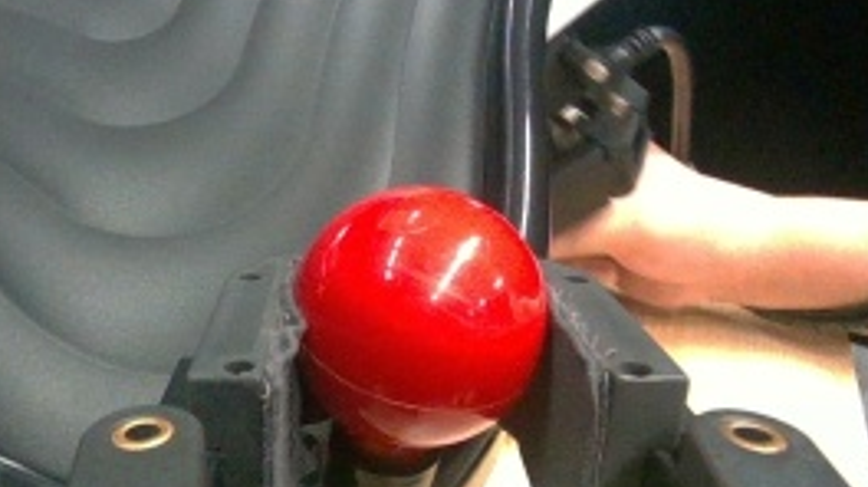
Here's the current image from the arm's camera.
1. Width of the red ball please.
Roughly 0.032 m
